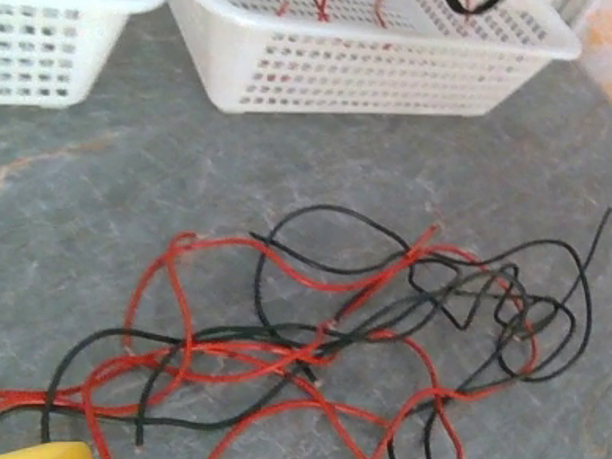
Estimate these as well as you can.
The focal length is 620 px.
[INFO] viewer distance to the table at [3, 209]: 0.359 metres.
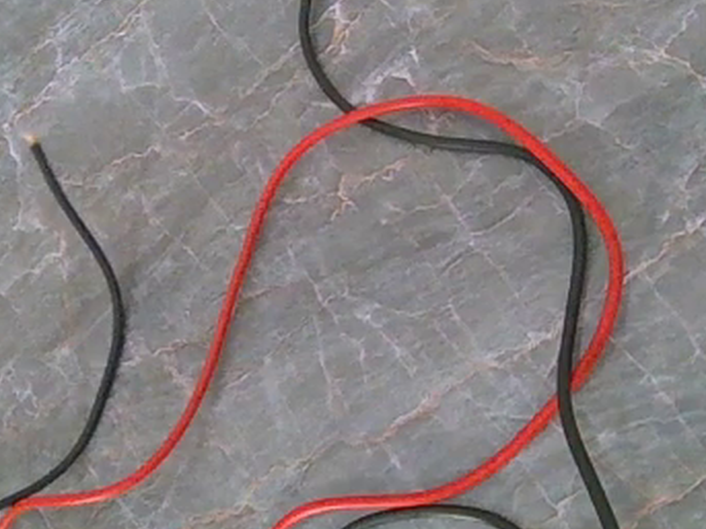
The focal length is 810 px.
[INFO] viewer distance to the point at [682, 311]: 0.192 metres.
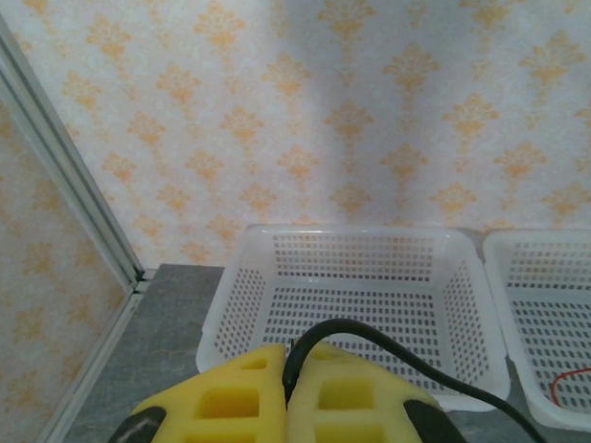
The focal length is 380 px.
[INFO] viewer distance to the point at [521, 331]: 0.529 metres.
